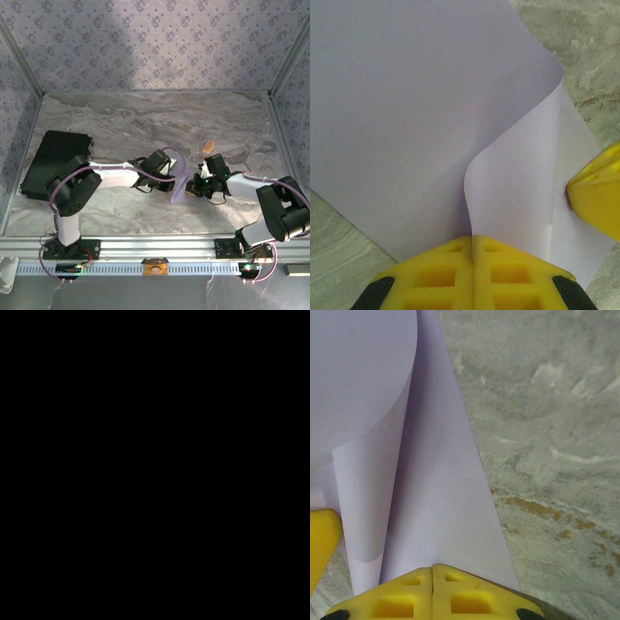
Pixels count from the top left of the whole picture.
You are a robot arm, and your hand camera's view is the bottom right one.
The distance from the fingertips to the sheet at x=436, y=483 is 3.7 cm.
